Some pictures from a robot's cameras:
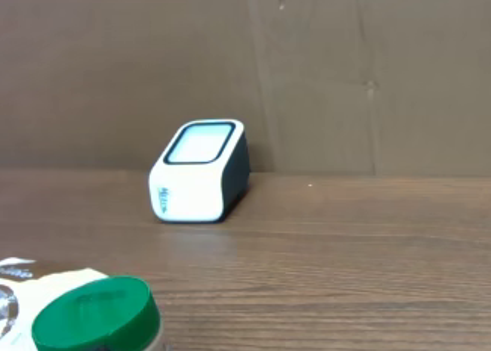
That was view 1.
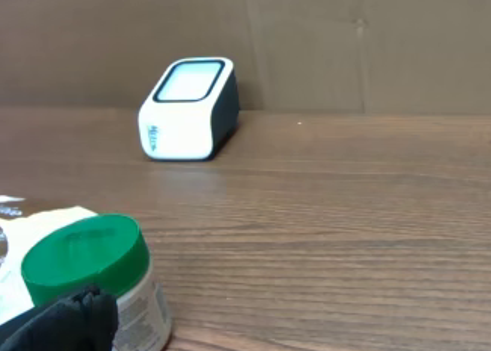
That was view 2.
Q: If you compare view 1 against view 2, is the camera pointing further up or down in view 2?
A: Down.
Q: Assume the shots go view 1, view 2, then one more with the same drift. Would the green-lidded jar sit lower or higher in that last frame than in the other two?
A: Higher.
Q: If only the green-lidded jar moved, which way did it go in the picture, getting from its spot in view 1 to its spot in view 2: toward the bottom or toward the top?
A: Toward the top.
